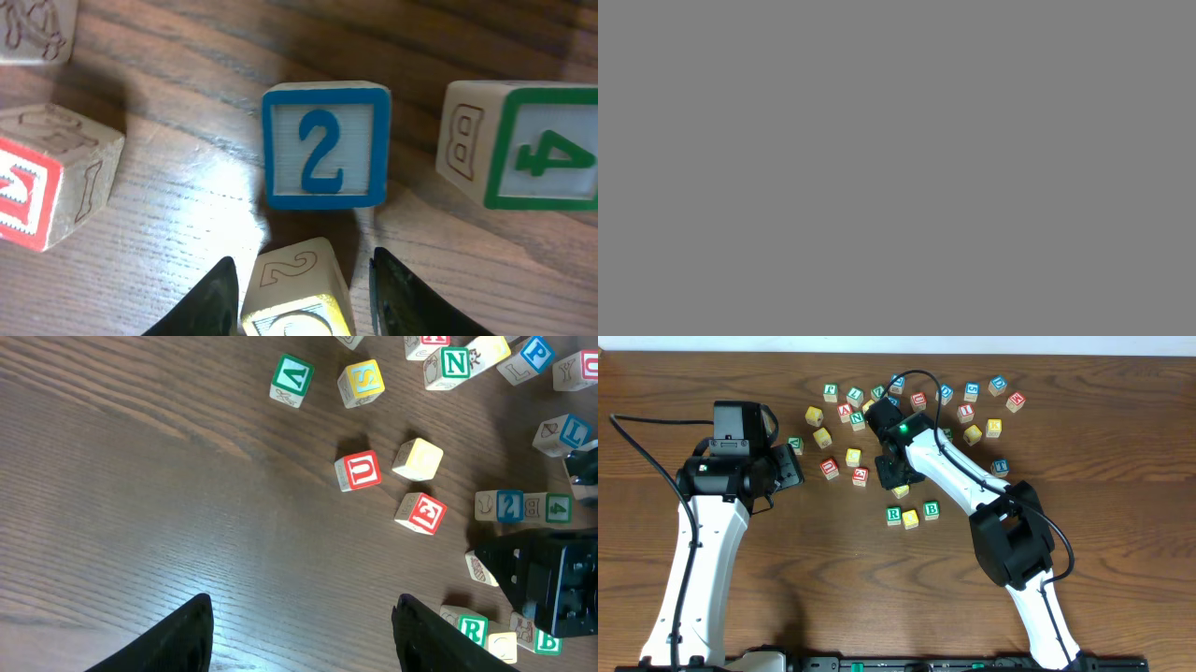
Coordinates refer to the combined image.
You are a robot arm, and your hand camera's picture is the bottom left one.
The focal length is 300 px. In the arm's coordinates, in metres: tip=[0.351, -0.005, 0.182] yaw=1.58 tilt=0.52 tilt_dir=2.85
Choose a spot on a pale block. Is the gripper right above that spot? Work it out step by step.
Pale block: pixel (418, 459)
Going straight down, the gripper lands at: (265, 548)
Gap right in the picture: about 0.134 m
Gap up in the picture: about 0.083 m
Picture right, in the arm's axes = (cos(yaw), sin(yaw)) = (cos(1.58), sin(1.58)) = (-0.009, 1.000)
Picture up, in the arm's axes = (-sin(yaw), cos(yaw)) = (-1.000, -0.009)
Move = gap right * picture right + gap up * picture up = 0.134 * (-0.009, 1.000) + 0.083 * (-1.000, -0.009) = (-0.084, 0.133) m
Target = tip + move = (0.351, -0.005) + (-0.084, 0.133) = (0.267, 0.128) m
Distance to move = sqrt((-0.084)^2 + 0.133^2) = 0.157 m
Lined up (within 0.02 m)? 0.157 >= 0.02, so no
